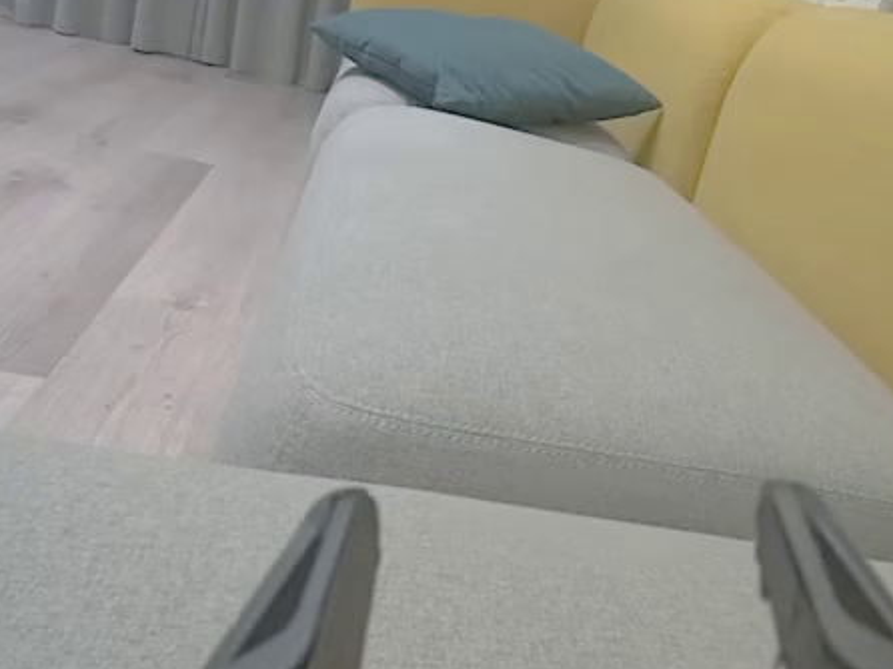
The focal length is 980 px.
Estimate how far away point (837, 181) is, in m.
1.18
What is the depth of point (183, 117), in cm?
261.6
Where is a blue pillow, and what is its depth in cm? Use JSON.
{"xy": [467, 65], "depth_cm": 162.0}
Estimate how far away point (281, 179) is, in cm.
230.9
